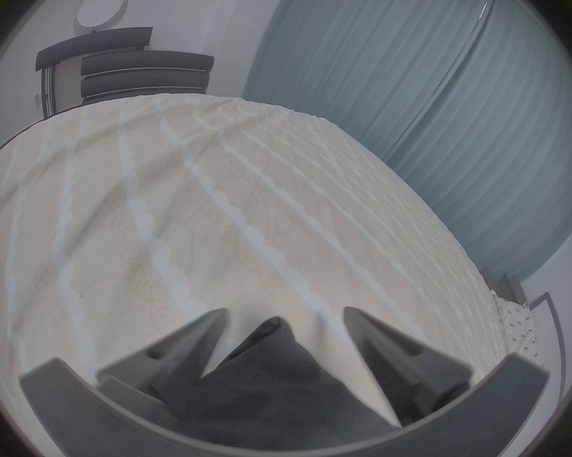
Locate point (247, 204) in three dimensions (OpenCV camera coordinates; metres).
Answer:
(-0.042, -0.026, 0.174)

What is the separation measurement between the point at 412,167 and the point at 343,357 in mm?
1325

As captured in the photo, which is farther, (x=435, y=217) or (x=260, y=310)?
(x=435, y=217)

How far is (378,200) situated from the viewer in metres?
0.36

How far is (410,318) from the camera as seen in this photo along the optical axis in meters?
0.17

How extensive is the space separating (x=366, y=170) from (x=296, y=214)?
0.43 metres

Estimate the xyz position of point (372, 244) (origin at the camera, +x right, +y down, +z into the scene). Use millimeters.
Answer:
(130, 24, 228)

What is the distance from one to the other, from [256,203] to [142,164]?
142 millimetres

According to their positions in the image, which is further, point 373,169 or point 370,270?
point 373,169

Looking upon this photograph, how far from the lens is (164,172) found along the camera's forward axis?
151 millimetres

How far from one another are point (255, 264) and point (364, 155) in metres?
0.75

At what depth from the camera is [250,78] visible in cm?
147.3

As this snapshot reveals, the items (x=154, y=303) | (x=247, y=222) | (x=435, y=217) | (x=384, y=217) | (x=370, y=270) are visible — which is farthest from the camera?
(x=435, y=217)

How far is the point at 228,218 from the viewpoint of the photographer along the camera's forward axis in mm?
152

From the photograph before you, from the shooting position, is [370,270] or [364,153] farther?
[364,153]

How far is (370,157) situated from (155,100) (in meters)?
0.84

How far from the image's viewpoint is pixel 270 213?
18.0cm

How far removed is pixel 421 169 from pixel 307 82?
1.18 m

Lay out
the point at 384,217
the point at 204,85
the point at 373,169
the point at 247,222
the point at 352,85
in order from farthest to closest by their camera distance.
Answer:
the point at 204,85 → the point at 352,85 → the point at 373,169 → the point at 384,217 → the point at 247,222

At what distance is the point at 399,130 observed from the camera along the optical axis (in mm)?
900

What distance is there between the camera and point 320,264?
16.3 centimetres

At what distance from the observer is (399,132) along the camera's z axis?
910 millimetres

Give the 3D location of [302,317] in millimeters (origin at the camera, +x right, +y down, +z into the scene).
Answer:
(13, 71, 122)
